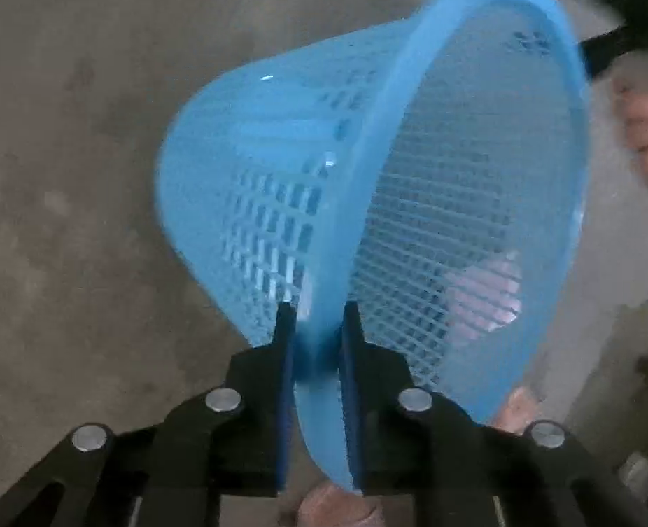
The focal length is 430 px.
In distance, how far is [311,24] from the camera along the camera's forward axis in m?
0.346

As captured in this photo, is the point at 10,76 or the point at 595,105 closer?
the point at 10,76

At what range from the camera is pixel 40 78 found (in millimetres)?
284

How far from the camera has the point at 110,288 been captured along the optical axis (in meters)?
0.344

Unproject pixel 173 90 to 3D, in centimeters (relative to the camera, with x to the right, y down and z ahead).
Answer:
(-12.6, -14.2, 32.4)

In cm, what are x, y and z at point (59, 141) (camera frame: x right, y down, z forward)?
(-22.2, -9.7, 30.3)

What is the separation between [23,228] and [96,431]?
33.2 centimetres

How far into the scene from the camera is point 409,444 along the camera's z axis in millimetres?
71

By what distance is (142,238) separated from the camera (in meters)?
0.343

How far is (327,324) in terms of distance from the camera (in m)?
0.106

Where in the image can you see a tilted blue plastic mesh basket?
[378,163]

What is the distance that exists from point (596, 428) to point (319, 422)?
801 mm

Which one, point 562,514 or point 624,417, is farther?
point 624,417

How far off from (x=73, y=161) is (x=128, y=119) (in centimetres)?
6.0

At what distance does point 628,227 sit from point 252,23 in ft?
2.029

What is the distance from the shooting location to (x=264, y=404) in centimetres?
8.0

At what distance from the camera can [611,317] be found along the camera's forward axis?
590mm

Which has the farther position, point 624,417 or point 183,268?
point 624,417
